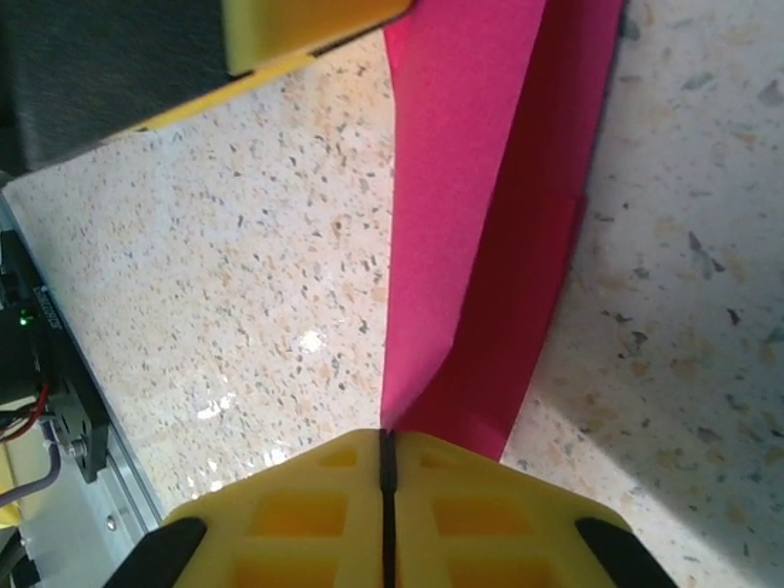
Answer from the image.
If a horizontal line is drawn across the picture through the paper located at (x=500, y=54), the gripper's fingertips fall below it.
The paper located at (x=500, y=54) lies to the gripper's right.
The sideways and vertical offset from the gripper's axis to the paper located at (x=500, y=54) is 1.8 centimetres right and 6.1 centimetres up.
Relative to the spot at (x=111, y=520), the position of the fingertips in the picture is higher.
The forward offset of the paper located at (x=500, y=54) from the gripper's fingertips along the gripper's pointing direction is 2.5 centimetres.
